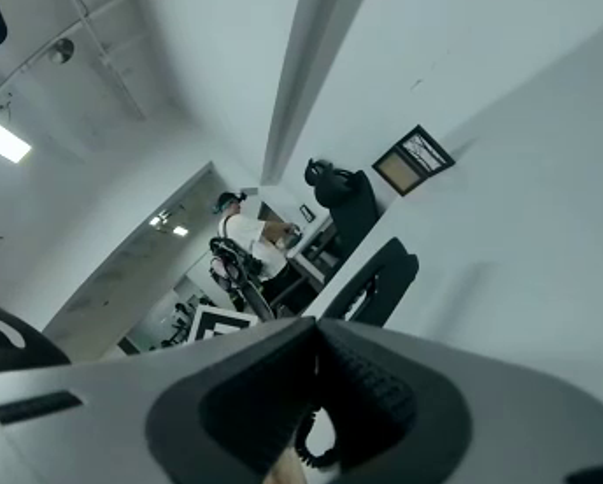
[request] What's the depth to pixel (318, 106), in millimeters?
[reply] roughly 1351 millimeters
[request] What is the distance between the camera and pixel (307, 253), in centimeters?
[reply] roughly 213.6 centimeters
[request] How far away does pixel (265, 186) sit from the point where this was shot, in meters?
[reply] roughly 2.982 meters
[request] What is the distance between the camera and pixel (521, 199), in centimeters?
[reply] roughly 31.8 centimeters
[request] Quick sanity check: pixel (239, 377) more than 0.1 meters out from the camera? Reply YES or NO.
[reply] NO
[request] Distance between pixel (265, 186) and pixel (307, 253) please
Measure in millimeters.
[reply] roughly 1201 millimeters
